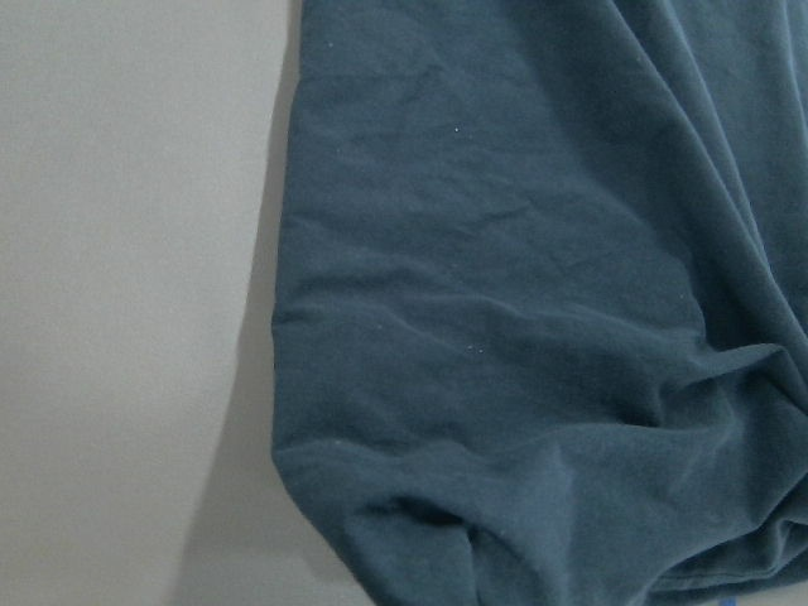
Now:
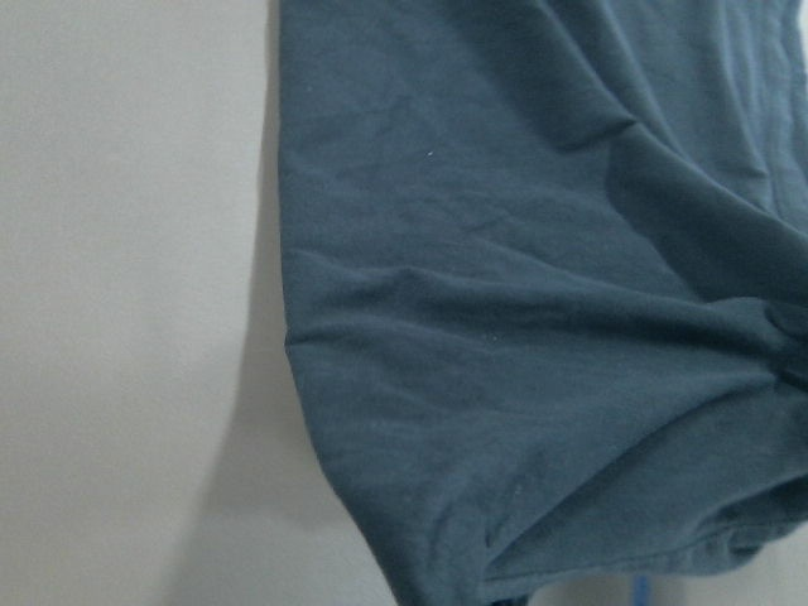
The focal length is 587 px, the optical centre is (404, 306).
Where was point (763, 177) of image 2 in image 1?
out of view
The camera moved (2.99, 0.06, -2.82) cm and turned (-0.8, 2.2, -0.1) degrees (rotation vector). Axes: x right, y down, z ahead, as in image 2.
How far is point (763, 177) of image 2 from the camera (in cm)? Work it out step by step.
In image 1: out of view, so can't triangulate
Estimated depth ≈ 35.9 cm
